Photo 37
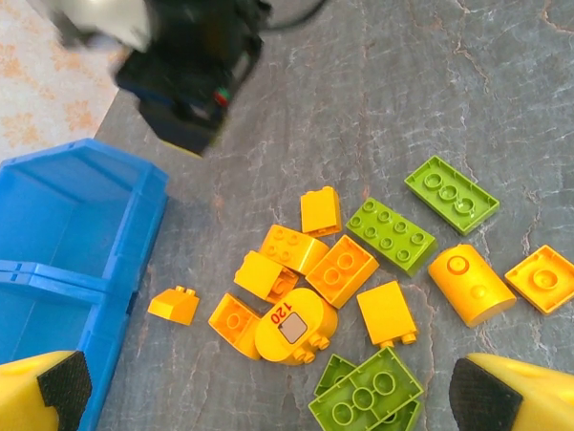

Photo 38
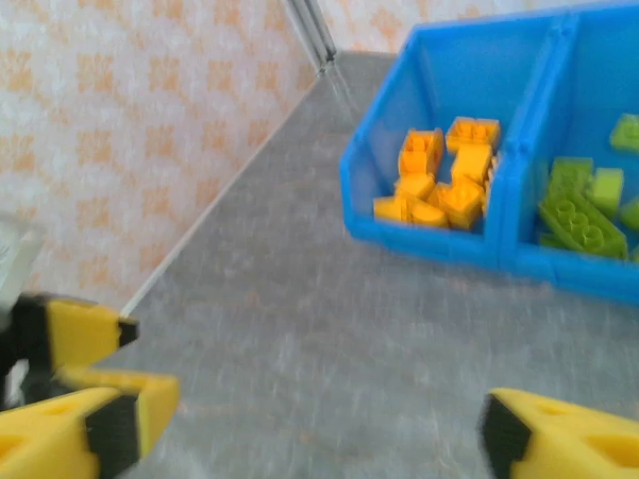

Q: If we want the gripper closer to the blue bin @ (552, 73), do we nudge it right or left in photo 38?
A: right
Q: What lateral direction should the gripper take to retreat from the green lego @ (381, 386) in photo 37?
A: left
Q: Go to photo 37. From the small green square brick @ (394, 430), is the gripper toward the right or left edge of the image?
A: left
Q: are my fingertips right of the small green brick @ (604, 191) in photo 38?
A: no
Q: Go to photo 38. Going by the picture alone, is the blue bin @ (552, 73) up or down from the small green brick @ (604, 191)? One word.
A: up
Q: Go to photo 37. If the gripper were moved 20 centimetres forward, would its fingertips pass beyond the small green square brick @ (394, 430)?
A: yes
